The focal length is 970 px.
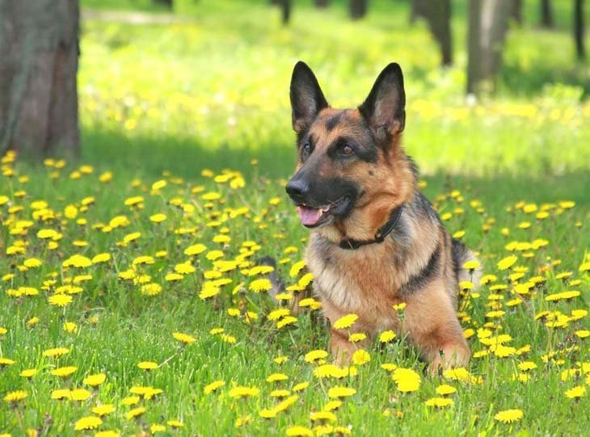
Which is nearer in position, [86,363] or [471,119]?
[86,363]

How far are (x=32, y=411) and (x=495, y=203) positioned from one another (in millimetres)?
5572

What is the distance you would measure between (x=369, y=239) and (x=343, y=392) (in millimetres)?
1762

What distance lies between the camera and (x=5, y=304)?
5328 millimetres

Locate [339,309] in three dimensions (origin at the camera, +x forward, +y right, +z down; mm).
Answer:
(5074, 235, 479)

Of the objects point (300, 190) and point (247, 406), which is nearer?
point (247, 406)

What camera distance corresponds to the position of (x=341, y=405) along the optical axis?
12.0 feet

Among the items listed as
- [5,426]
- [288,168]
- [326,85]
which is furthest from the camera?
[326,85]

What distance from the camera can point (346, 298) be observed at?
5.06 meters

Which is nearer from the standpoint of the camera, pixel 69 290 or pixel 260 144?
pixel 69 290

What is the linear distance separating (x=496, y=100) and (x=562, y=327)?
40.6 ft

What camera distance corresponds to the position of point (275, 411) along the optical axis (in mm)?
3443

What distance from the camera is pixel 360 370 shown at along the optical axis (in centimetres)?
437

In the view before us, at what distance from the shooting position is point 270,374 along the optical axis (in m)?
4.43

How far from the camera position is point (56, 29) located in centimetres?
894

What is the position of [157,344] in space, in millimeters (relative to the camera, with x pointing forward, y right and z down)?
(4730, -674, 616)

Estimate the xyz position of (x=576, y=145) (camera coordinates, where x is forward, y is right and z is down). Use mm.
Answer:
(12398, 3610, -932)

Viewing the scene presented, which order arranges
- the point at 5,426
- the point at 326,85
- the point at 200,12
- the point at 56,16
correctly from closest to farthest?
1. the point at 5,426
2. the point at 56,16
3. the point at 326,85
4. the point at 200,12

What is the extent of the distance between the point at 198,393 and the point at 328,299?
4.12 feet

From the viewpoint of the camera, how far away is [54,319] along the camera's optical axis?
494 centimetres

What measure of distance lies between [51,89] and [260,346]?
16.7 ft

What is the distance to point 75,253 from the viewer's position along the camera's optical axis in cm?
643

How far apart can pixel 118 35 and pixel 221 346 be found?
1995cm
